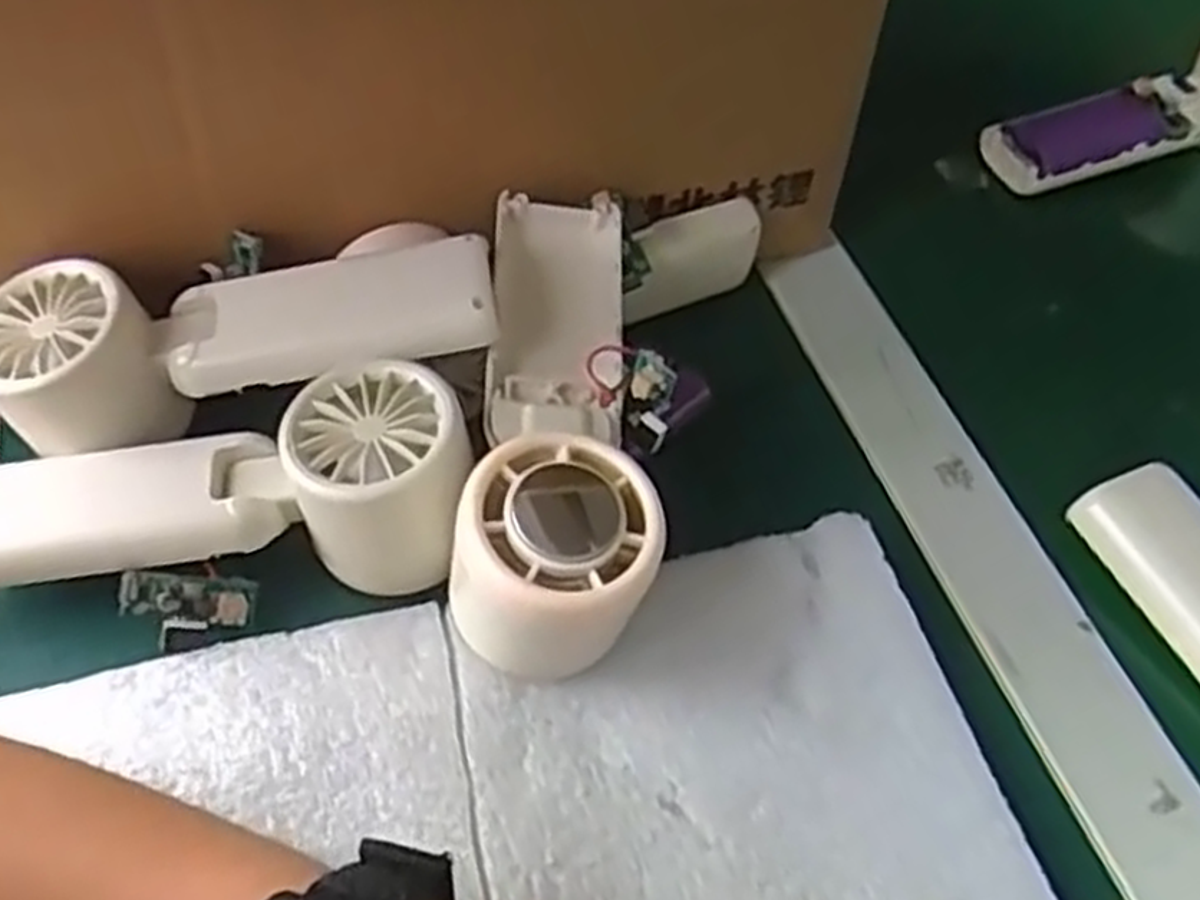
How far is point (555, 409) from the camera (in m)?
0.328
